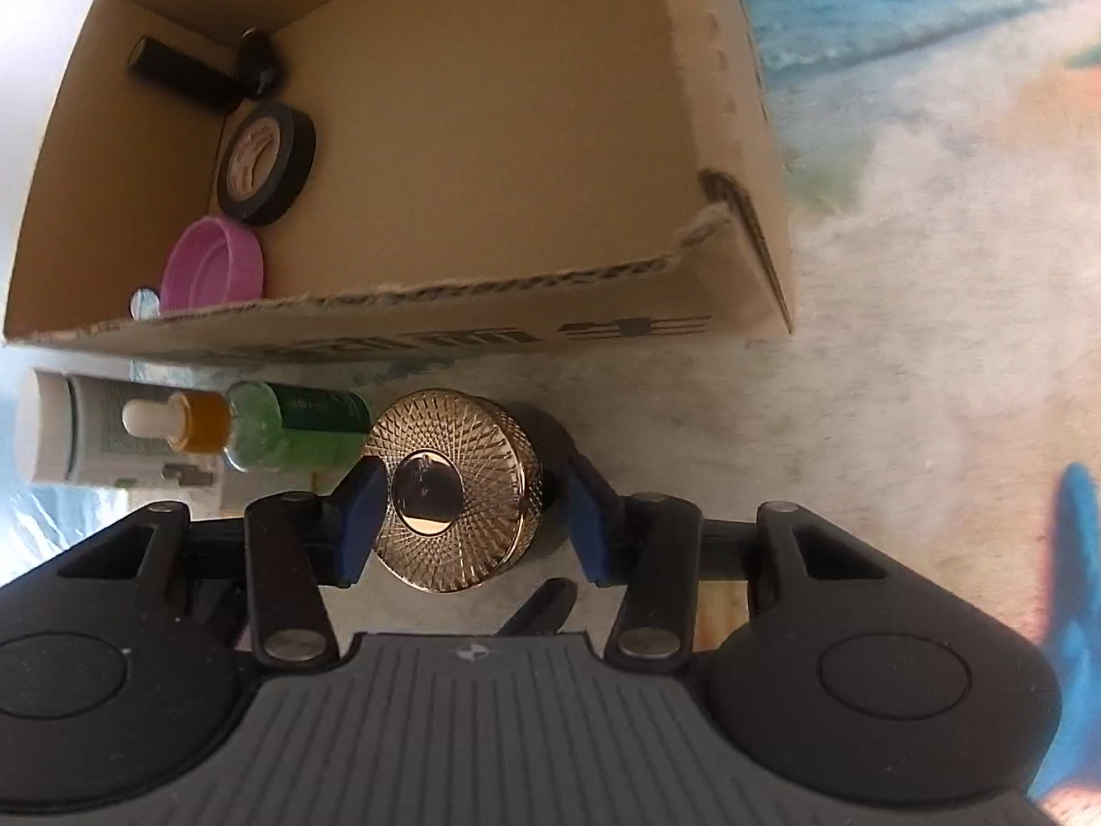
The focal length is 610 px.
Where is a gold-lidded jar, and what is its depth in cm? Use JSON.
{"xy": [458, 495], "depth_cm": 13.6}
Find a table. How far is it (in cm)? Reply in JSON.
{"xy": [883, 341], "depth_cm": 13.3}
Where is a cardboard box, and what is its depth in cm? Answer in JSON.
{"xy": [713, 41], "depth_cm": 6.2}
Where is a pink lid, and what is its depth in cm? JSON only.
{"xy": [211, 268], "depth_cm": 28.8}
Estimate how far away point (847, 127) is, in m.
0.145
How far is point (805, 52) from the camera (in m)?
0.154
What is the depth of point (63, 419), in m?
0.195
